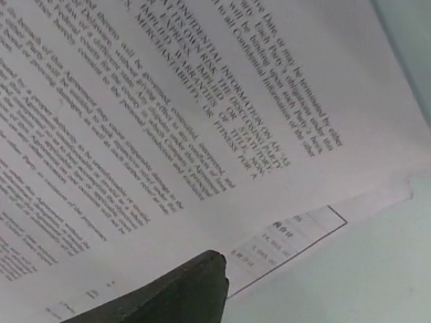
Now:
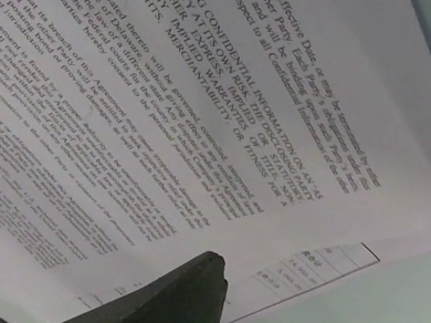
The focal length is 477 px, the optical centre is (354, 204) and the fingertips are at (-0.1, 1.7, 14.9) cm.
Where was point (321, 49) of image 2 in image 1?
[280, 20]
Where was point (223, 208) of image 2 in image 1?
[196, 188]
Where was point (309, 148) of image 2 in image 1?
[275, 117]
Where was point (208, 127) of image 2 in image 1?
[178, 107]
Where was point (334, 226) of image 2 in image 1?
[302, 192]
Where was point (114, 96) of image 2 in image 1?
[84, 87]
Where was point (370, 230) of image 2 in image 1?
[336, 191]
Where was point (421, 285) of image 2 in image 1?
[386, 241]
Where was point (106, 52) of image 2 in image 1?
[76, 43]
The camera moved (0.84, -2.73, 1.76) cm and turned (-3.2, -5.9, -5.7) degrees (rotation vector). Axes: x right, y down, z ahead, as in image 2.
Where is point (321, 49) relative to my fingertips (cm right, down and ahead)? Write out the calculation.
Match in image 1: (280, 20)
Lens distortion: small
Corrected for the turn = (280, 20) rotated by (3.2, 5.9, 5.7) degrees = (349, -14)
Disparity in y = -14 - 49 = -63 px
Pixels from centre = -14 - 204 = -218 px
Depth = (focal length * move down - pixels from centre * move ahead) / disparity = (477 * (-2.73) - (-218) * 1.76) / (-63) = (-1302.21 - (-383.68)) / (-63) = -918.53 / (-63) = 14.6 cm
Right of the camera = (x - centre x) * depth / focal length = (321 - 354) * 14.6 / 477 = -1.0 cm
Down from the camera = (y - centre y) * depth / focal length = (49 - 204) * 14.6 / 477 = -4.7 cm
From the fingertips = (right, down, depth) - fingertips = (-1.0, -4.7, 14.6) - (-0.1, 1.7, 14.9) = (-0.9, -6.4, -0.3) cm
Between the fingers? no
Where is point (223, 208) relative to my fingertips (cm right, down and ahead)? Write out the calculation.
Match in image 1: (196, 188)
Lens distortion: small
Corrected for the turn = (196, 188) rotated by (3.2, 5.9, 5.7) degrees = (252, 149)
Disparity in y = 149 - 208 = -59 px
Pixels from centre = 149 - 204 = -55 px
Depth = (focal length * move down - pixels from centre * move ahead) / disparity = (477 * (-2.73) - (-55) * 1.76) / (-59) = (-1302.21 - (-96.8)) / (-59) = -1205.41 / (-59) = 20.4 cm
Right of the camera = (x - centre x) * depth / focal length = (223 - 354) * 20.4 / 477 = -5.6 cm
Down from the camera = (y - centre y) * depth / focal length = (208 - 204) * 20.4 / 477 = 0.2 cm
From the fingertips = (right, down, depth) - fingertips = (-5.6, 0.2, 20.4) - (-0.1, 1.7, 14.9) = (-5.5, -1.5, 5.5) cm
Between the fingers? no
